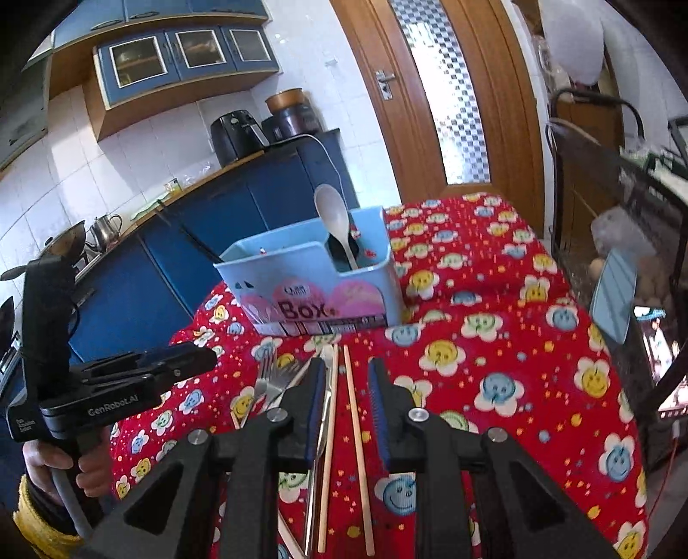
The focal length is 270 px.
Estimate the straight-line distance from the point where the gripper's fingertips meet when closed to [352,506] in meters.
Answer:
0.103

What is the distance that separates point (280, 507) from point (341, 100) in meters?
1.673

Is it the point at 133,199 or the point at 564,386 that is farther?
the point at 133,199

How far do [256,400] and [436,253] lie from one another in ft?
0.926

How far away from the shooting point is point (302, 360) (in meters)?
0.264

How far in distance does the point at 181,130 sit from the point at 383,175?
3.976 ft

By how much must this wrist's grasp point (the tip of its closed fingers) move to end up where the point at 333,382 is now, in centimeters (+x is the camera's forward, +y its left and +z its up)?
(9.6, 1.1, -3.7)

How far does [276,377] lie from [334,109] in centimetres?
156.1

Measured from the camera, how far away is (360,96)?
3.765 feet

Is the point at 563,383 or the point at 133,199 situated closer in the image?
the point at 563,383

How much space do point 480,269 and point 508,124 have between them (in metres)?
1.227

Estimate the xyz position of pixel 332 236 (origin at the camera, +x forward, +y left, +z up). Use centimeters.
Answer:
(27.2, 1.4, 6.6)

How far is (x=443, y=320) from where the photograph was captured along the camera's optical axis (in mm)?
242

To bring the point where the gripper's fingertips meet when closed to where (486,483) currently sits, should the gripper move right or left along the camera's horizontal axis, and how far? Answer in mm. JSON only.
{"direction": "right", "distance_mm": 38}

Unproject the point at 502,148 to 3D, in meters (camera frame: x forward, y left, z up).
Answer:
(1.009, -0.801, 0.767)

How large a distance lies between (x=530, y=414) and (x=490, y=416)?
32 mm

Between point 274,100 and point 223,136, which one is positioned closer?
point 223,136

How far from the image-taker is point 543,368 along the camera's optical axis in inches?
6.41

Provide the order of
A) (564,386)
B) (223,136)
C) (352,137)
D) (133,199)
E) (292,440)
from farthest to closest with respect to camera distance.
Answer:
(352,137) > (223,136) > (133,199) > (564,386) > (292,440)

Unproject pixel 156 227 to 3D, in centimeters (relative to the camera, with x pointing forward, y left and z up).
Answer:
(63.0, 57.3, 21.6)

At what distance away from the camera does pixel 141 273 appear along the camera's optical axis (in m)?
0.607

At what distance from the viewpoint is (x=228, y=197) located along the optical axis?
0.846m

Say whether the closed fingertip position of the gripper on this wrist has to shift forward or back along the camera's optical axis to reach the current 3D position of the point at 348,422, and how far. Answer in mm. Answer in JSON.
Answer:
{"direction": "forward", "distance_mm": 64}

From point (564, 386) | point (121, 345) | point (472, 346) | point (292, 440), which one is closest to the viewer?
point (292, 440)

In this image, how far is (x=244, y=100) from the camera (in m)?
1.300

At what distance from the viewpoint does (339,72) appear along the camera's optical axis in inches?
42.42

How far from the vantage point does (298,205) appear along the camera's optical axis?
118.2cm
